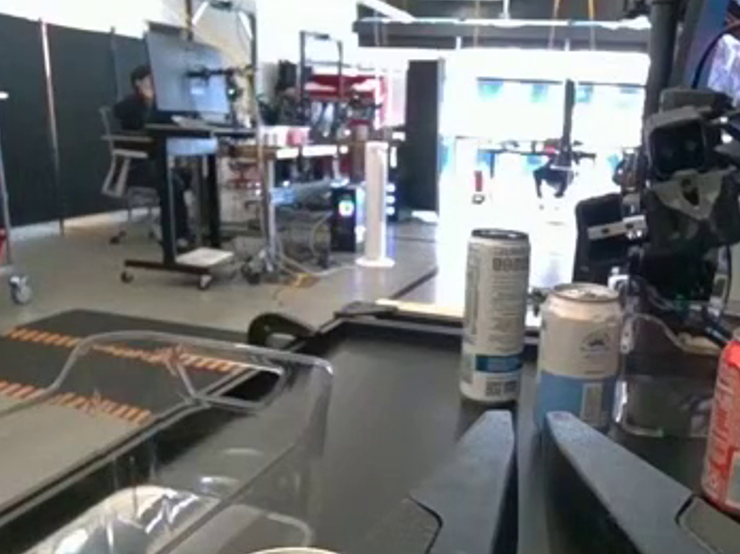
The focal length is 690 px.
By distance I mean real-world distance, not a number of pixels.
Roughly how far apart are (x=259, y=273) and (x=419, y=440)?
3800mm

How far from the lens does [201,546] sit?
0.41m

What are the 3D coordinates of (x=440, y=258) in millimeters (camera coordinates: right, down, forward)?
(492, -120, 4730)

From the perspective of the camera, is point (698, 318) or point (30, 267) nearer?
point (698, 318)

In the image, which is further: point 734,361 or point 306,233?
point 306,233

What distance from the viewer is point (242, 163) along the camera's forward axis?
4.51 m

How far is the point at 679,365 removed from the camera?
550 millimetres

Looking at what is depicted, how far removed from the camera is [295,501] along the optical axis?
45.5 centimetres

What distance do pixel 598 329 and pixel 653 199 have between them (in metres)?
0.12

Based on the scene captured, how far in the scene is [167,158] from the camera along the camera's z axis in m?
4.11

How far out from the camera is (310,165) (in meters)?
4.75

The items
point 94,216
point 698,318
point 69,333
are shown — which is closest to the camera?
point 698,318

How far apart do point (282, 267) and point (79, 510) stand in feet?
12.78

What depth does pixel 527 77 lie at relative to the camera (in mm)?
4436

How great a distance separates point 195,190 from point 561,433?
14.675ft

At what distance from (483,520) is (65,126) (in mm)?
5226

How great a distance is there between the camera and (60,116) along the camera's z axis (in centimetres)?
479.1

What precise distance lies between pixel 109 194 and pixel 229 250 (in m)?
1.04

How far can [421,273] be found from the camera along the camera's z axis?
4.34m

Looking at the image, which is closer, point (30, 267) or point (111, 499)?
point (111, 499)

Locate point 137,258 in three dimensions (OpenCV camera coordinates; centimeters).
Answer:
(-142.5, -10.3, 458.6)

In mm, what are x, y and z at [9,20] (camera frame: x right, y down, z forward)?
(-2099, -1509, 4531)

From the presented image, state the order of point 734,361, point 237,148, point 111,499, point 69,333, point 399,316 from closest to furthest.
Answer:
point 734,361 < point 111,499 < point 399,316 < point 69,333 < point 237,148
